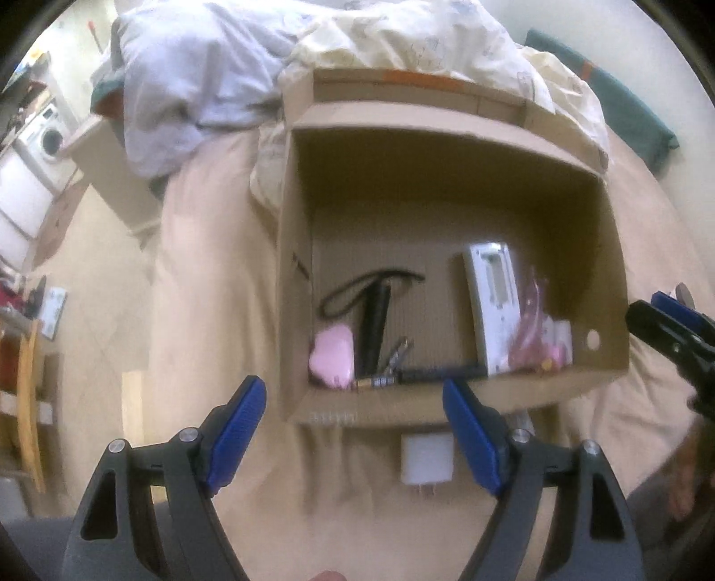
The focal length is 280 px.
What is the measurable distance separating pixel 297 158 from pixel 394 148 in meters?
0.069

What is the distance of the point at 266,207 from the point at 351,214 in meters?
0.107

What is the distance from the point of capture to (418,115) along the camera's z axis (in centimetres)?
19.3

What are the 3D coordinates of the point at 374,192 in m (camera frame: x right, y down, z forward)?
(0.018, -0.103, 0.241)

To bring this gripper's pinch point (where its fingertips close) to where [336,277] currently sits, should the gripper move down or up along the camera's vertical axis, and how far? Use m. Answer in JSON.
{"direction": "up", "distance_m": 0.058}

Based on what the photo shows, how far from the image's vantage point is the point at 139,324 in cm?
72.7

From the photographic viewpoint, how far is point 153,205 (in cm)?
63.0

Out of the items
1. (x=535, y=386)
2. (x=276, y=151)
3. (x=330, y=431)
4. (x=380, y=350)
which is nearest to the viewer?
(x=535, y=386)

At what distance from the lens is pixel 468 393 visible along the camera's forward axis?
0.094 meters

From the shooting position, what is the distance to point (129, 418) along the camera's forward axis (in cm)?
48.7

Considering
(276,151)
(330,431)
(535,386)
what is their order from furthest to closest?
(276,151) > (330,431) > (535,386)

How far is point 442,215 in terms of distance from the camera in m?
0.254

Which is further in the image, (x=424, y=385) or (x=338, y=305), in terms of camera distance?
(x=338, y=305)

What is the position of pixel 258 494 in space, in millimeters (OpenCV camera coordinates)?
(-83, 164, 185)

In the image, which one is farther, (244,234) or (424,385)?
(244,234)

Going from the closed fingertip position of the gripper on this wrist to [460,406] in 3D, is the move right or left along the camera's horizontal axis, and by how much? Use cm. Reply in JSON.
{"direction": "right", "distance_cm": 3.9}

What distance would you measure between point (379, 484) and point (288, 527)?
0.089m

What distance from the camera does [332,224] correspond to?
25.1cm

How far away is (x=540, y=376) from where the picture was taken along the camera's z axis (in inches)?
7.73

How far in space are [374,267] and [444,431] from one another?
0.158 meters

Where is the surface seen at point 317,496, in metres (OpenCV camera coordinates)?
(-0.031, 0.160, 0.187)

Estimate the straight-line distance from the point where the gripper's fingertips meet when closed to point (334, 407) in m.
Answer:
0.042

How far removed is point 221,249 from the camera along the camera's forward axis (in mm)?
279

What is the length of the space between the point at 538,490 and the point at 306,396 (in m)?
0.162

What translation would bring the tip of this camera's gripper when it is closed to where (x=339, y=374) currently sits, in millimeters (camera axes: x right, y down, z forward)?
(-11, 20, 81)

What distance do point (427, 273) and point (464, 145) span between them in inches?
4.75

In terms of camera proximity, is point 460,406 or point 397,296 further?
point 397,296
